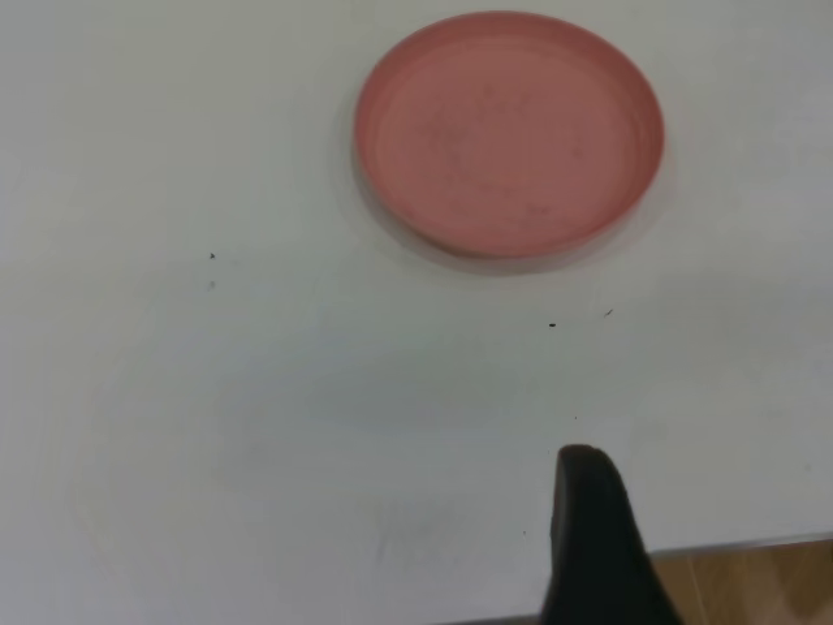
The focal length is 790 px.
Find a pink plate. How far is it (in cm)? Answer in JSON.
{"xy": [510, 129], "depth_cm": 52.1}
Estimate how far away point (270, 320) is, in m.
0.47
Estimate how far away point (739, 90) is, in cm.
54.5
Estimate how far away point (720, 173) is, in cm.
51.4
